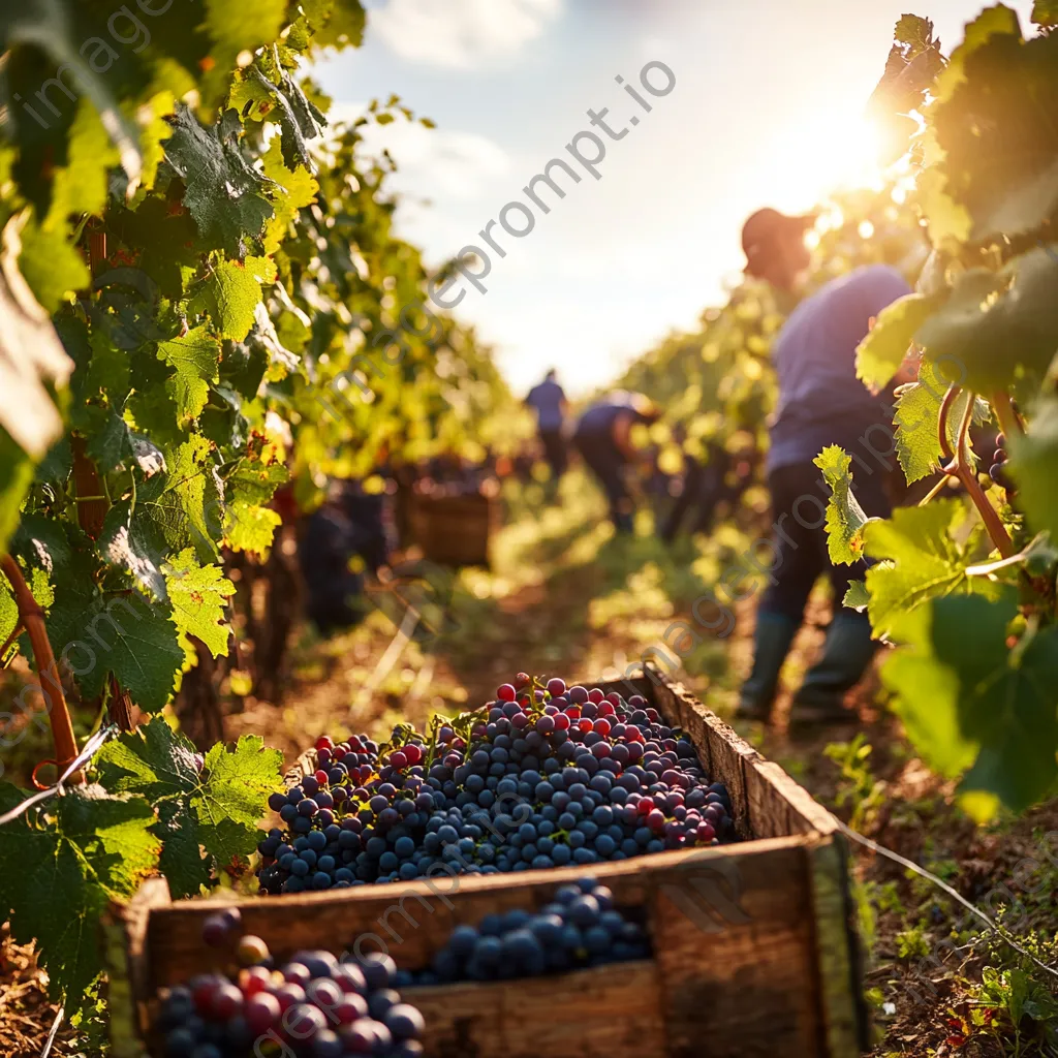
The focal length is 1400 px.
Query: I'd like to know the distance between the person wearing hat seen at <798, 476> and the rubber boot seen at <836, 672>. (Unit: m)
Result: 0.59
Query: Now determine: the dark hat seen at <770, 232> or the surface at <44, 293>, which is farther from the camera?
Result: dark hat seen at <770, 232>
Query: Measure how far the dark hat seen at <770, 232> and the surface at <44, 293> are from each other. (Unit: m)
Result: 2.61
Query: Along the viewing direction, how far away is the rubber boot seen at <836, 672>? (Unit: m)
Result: 4.15
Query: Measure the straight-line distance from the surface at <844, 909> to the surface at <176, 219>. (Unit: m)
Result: 1.72
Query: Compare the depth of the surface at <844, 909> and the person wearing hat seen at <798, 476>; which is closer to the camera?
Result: surface at <844, 909>
